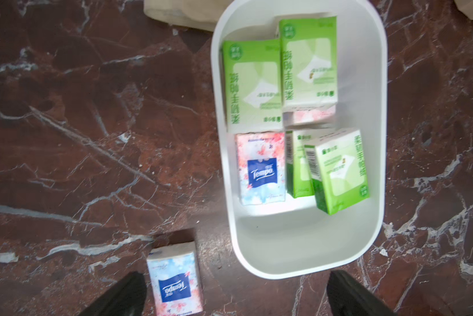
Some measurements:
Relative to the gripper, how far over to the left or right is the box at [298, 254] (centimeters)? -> right: 7.3
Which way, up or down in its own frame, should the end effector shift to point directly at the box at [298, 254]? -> down
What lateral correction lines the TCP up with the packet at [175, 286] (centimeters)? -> left: 6.8
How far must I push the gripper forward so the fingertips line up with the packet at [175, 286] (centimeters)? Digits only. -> 7.7
